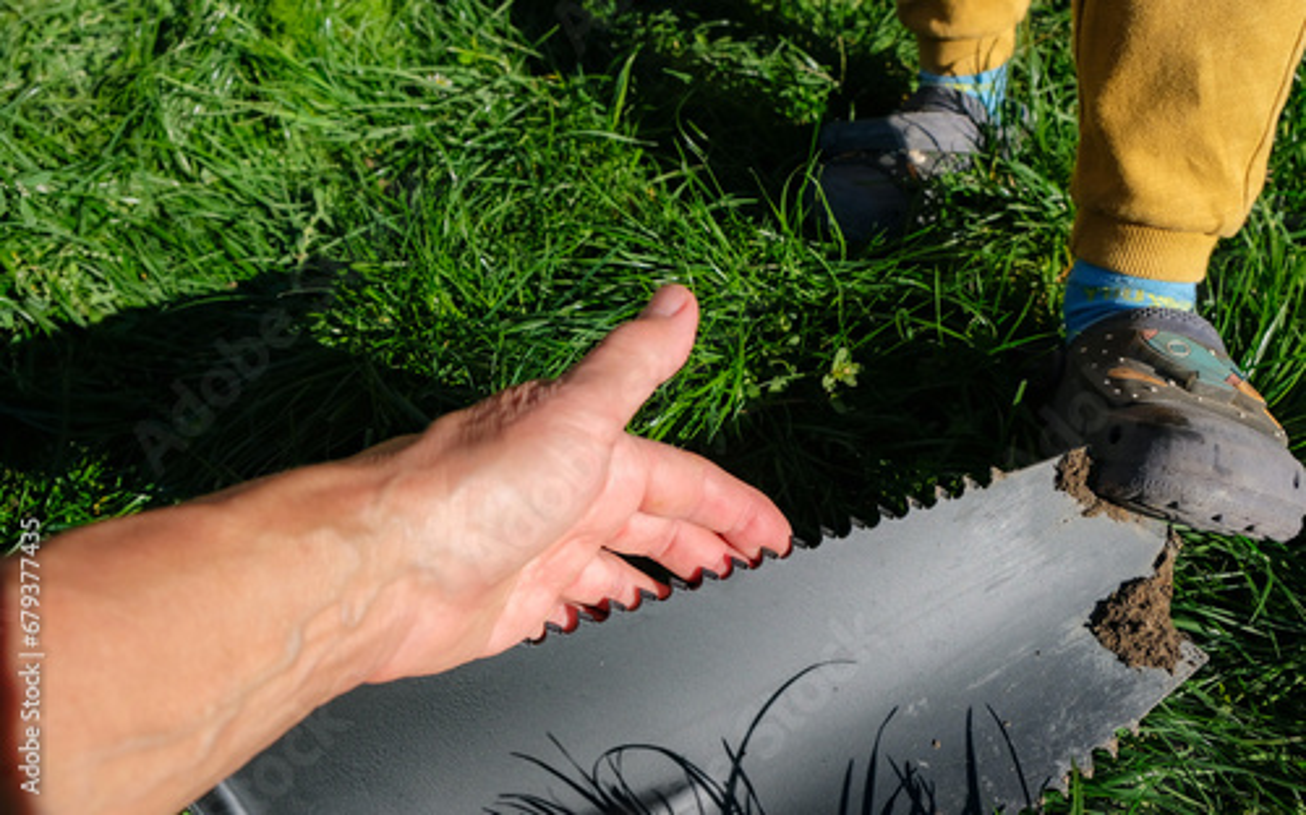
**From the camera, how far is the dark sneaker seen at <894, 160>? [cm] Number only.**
90

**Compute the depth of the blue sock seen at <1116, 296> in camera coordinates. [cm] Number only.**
76

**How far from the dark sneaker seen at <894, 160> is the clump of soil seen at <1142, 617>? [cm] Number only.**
33

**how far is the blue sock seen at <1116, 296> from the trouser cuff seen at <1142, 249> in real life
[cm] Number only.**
3

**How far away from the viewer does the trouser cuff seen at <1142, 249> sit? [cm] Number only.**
74

